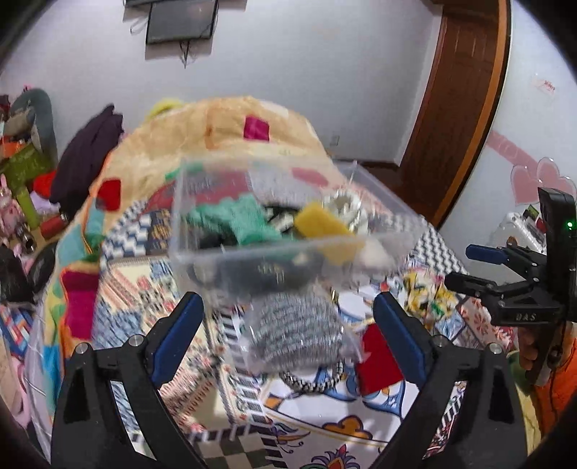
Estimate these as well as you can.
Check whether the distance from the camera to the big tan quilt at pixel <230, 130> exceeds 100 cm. Nope.
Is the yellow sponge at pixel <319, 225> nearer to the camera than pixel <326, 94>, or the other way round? The yellow sponge at pixel <319, 225> is closer.
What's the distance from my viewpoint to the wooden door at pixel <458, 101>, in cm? It's 122.1 cm away.
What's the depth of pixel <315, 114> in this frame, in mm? Its depth is about 1499 mm.
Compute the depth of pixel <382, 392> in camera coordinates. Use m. It's 0.141 m away.
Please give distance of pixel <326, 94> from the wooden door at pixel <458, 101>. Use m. Estimated: 1.191 m.
